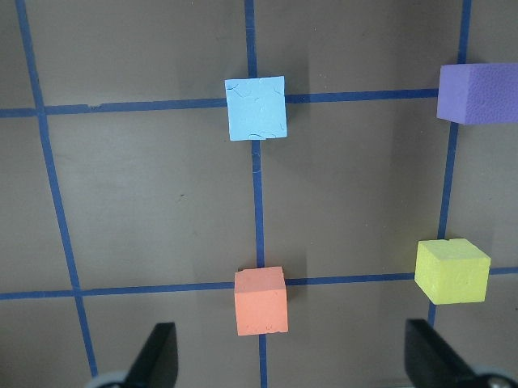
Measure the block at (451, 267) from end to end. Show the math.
Physical size ≈ 8.0 cm
Edges: (450, 239), (454, 303)
Size in pixels = sqrt((454 - 450)^2 + (303 - 239)^2) = 64 px
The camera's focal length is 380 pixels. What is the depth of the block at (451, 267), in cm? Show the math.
Distance from the camera = focal length * physical size / size in pixels = 380 * 8.0 / 64 = 47.5 cm
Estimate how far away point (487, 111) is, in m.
0.38
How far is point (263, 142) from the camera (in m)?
0.45
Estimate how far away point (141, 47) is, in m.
0.41
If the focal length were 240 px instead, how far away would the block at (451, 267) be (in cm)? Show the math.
Distance from the camera = focal length * physical size / size in pixels = 240 * 8.0 / 64 = 30.0 cm
